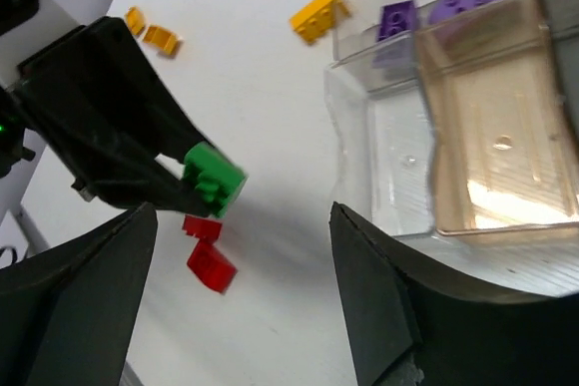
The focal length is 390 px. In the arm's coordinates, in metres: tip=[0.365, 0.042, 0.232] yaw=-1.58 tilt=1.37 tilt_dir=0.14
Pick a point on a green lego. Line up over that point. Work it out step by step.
Green lego: at (218, 180)
Going straight down, the gripper lands at: (421, 282)
Error right in the image ≈ -0.043 m
Error up in the image ≈ 0.036 m
Image right, in the arm's axes = (cos(yaw), sin(yaw)) = (cos(-1.58), sin(-1.58)) = (-0.009, -1.000)
Image up, in the arm's axes = (-sin(yaw), cos(yaw)) = (1.000, -0.009)
Move = error right × image right + error up × image up = -0.043 × (-0.009, -1.000) + 0.036 × (1.000, -0.009) = (0.036, 0.043) m
New position = tip + move = (0.365, 0.042) + (0.036, 0.043) = (0.401, 0.085) m
Distance to move = √(0.036² + 0.043²) = 0.056 m
Lined up before moving (within 0.02 m)? 0.056 ≥ 0.02, so no
